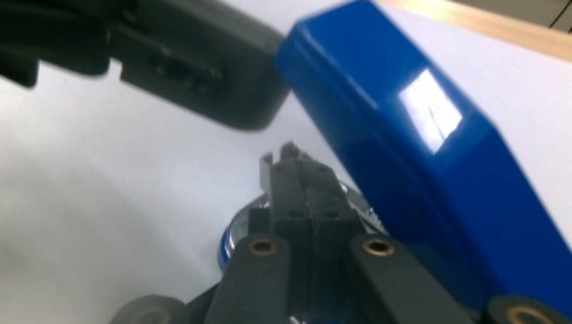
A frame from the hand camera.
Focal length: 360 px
> the depth at the spot at [149, 126]? (Unit: centimeters) Roughly is fine. Reply in plain English.
The distance between the camera and the spot at [149, 126] comes out to 19 centimeters.
> Compare the depth of the spot at [53, 156] and the spot at [151, 78]; which is closer to the camera? Reply in plain English.
Out of the spot at [53, 156] and the spot at [151, 78], closest to the camera is the spot at [151, 78].
> Let me know the depth of the spot at [225, 247]. (Unit: centimeters) Roughly is fine. Reply in plain English.
Along the camera's viewing axis, the spot at [225, 247] is 13 centimeters out.
> The spot at [225, 247] and the spot at [151, 78]: distance? (Unit: centimeters) Roughly is fine. Reply in plain English.
Going straight from the spot at [225, 247] to the spot at [151, 78] covers 7 centimeters.
> Based on this photo, what's the distance between the spot at [174, 10] and the spot at [53, 156]? (Unit: centimeters) Roughly is fine. Reply in plain English.
Measured point to point, the spot at [174, 10] and the spot at [53, 156] are 14 centimeters apart.
> What's the camera depth reading for the spot at [174, 10]? (Unit: centimeters) Roughly is fine. Reply in plain English.
The range from the camera to the spot at [174, 10] is 8 centimeters.
> depth from camera for the spot at [301, 27]
(Unit: centimeters) Roughly is fine. Reply in plain English.
From the viewpoint of this photo, the spot at [301, 27] is 8 centimeters away.
